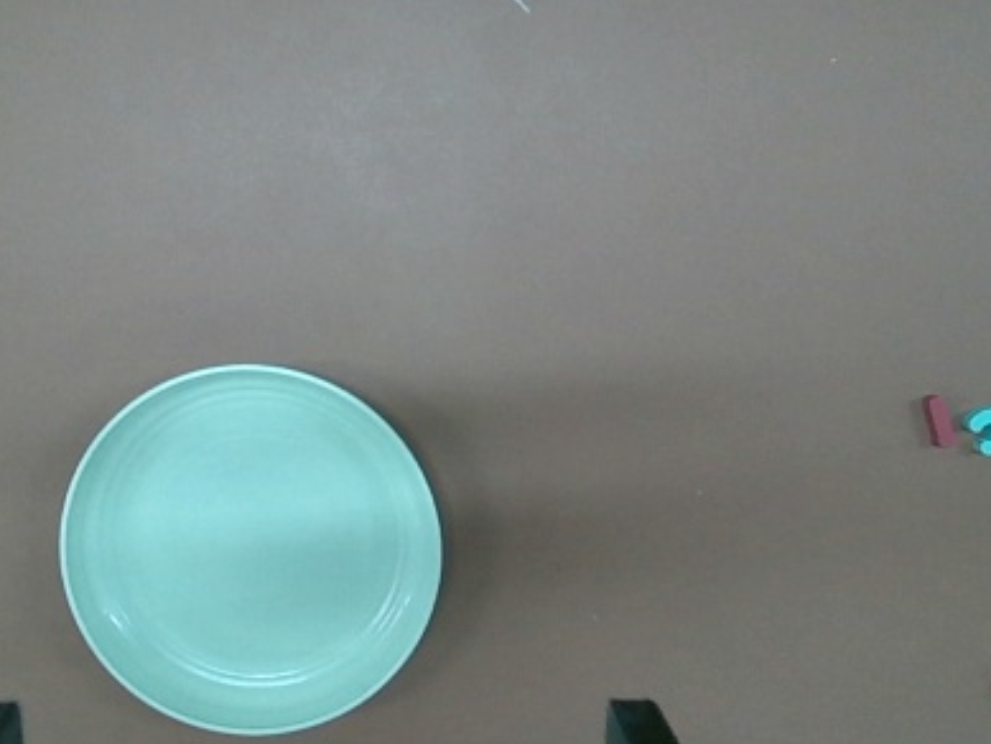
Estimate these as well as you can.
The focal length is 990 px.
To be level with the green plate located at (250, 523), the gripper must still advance 36.0 centimeters.
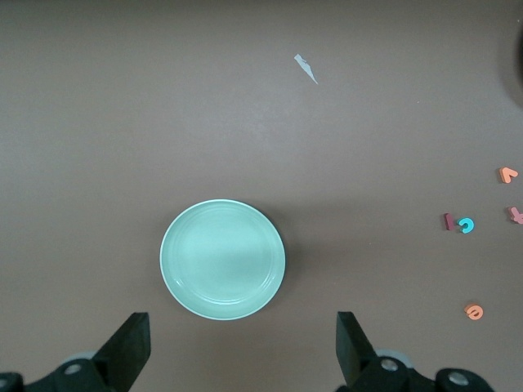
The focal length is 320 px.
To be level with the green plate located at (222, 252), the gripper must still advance 34.8 centimeters.
